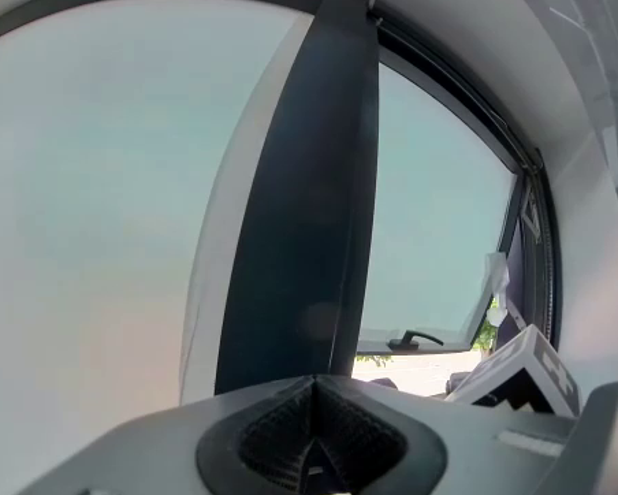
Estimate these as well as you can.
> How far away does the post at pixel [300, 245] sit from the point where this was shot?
137 mm
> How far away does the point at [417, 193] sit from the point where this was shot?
526 mm
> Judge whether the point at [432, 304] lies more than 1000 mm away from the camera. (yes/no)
No
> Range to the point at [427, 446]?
38 mm
